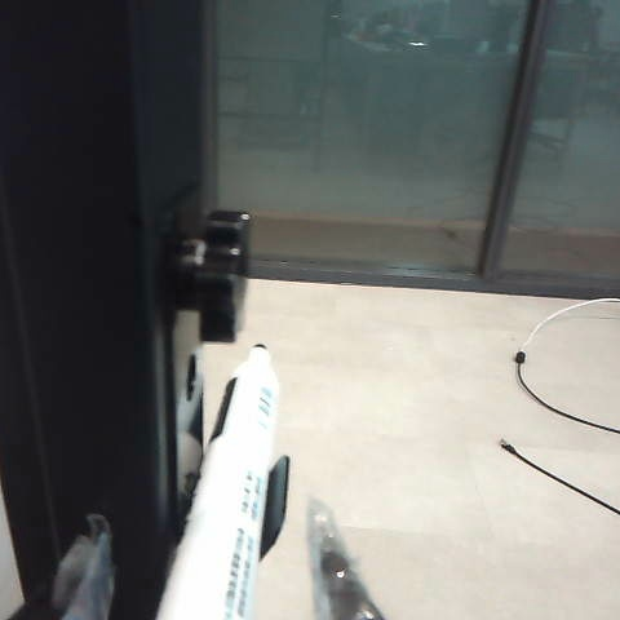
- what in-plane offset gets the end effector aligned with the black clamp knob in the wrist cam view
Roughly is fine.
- Needs 0.00 m right and 0.04 m up to point at the black clamp knob.
